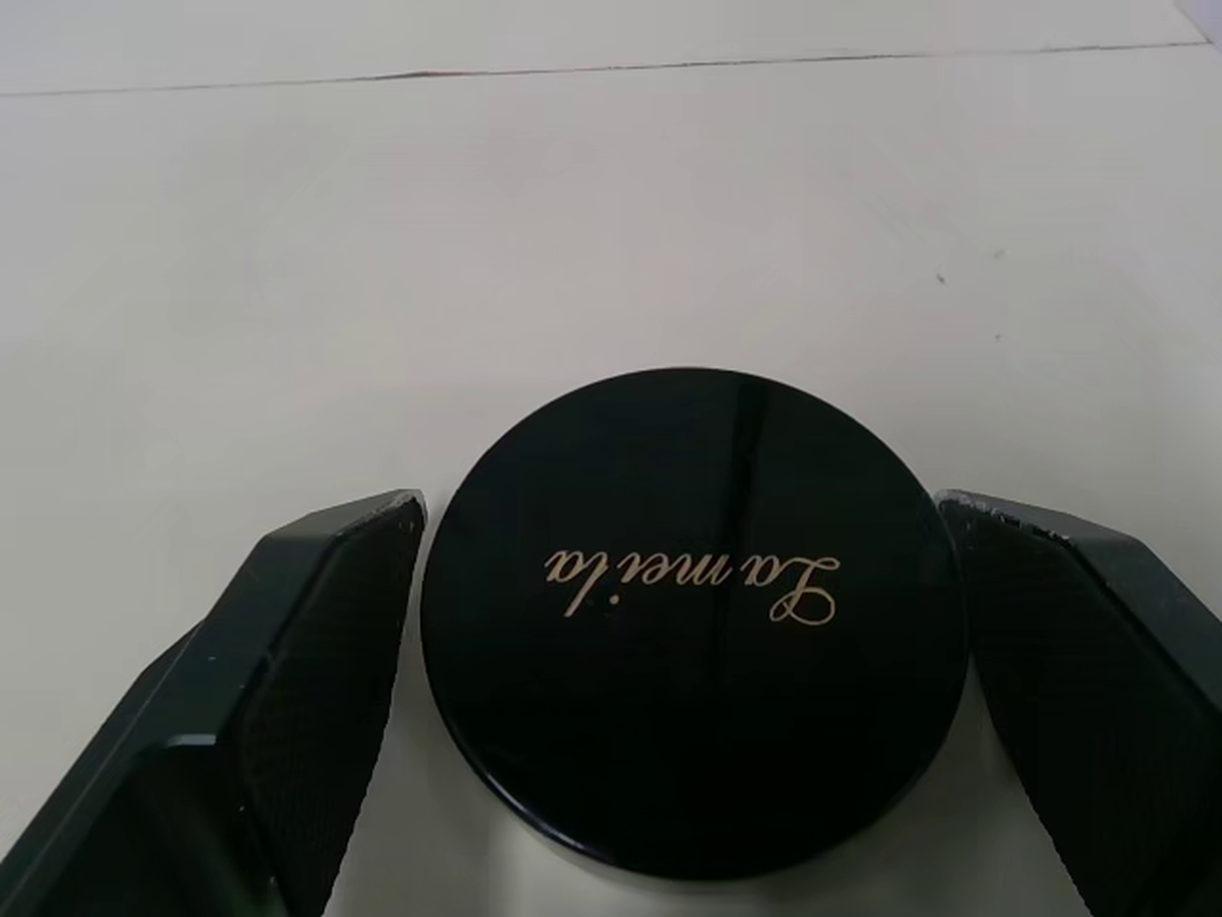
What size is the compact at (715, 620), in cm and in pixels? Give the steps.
Actual size ≈ 5.7 cm
Opposite edges: (429, 668), (956, 580)
Apparent size = √((956 - 429)² + (668 - 580)²) = 534 px
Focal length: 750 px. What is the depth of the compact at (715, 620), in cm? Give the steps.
Distance = focal length × actual size / apparent size = 750 × 5.7 / 534 = 8.0 cm
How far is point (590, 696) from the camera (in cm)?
7.5
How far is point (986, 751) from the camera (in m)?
0.09
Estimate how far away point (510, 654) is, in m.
0.08
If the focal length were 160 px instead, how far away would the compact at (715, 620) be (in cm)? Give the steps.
Distance = focal length × actual size / apparent size = 160 × 5.7 / 534 = 1.7 cm
